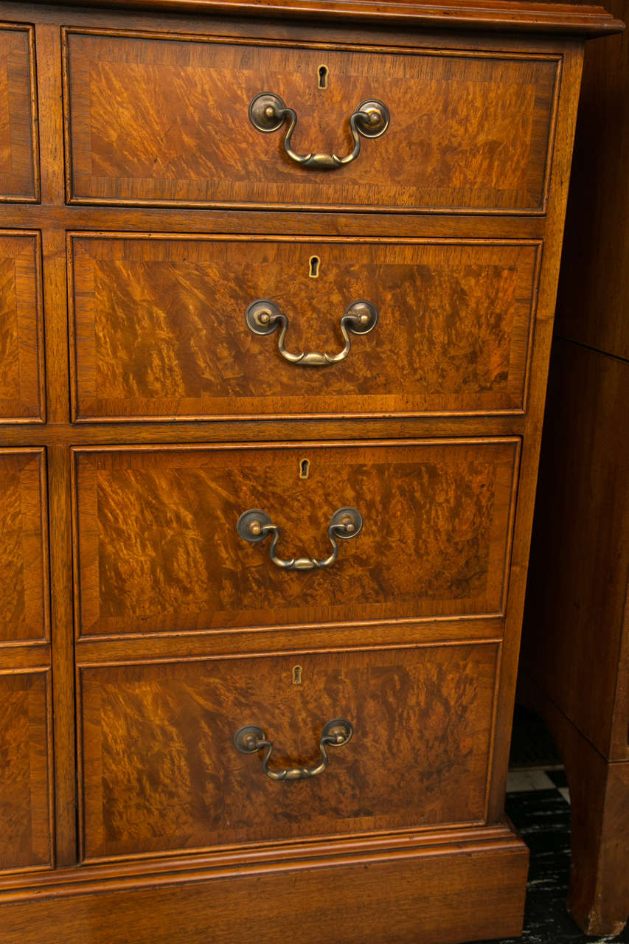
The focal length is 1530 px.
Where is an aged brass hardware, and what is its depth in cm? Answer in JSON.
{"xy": [359, 125], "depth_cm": 128.9}
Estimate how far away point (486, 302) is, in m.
1.351
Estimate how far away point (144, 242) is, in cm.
128.2
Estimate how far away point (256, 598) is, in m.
1.381
